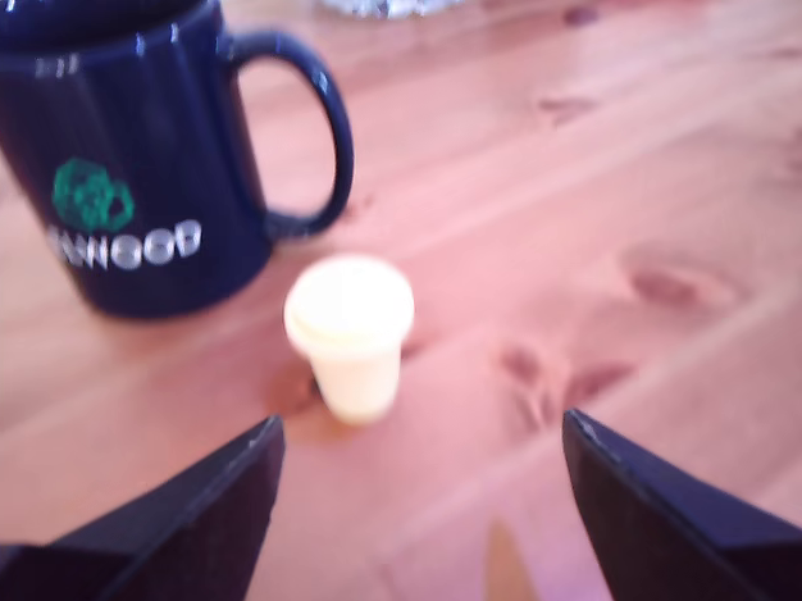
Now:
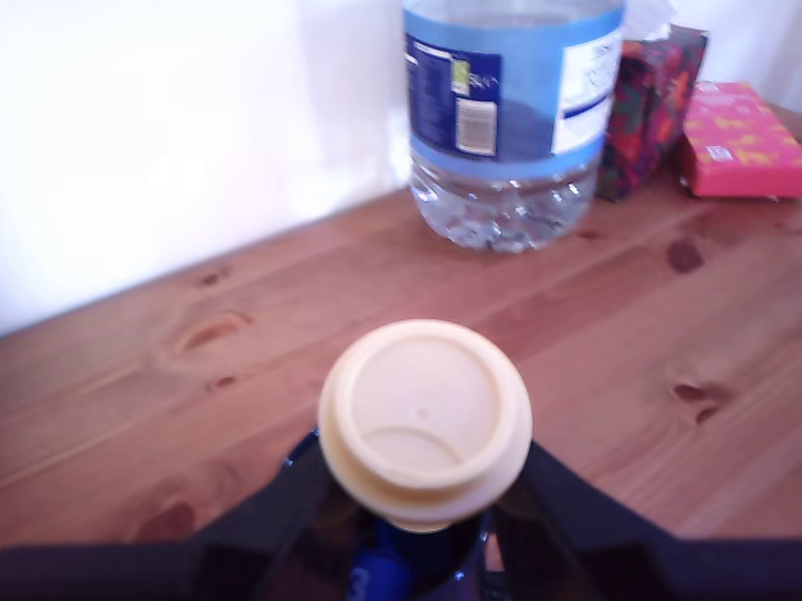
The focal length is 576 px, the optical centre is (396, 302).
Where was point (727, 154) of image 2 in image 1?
out of view
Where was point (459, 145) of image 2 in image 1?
out of view
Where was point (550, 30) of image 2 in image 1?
out of view
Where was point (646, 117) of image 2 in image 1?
out of view
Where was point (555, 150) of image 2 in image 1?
out of view
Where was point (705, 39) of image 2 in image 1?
out of view
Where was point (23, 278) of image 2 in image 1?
out of view
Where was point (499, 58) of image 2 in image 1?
out of view
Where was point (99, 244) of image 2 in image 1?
out of view
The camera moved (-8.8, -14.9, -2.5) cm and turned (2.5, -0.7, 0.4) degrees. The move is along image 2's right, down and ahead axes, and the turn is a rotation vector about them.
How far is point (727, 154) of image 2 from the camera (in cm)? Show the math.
Match in image 1: out of view, so can't triangulate
Depth by eye ≈ 49.6 cm
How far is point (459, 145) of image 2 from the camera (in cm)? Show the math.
Match in image 1: out of view, so can't triangulate
Depth by eye ≈ 40.2 cm
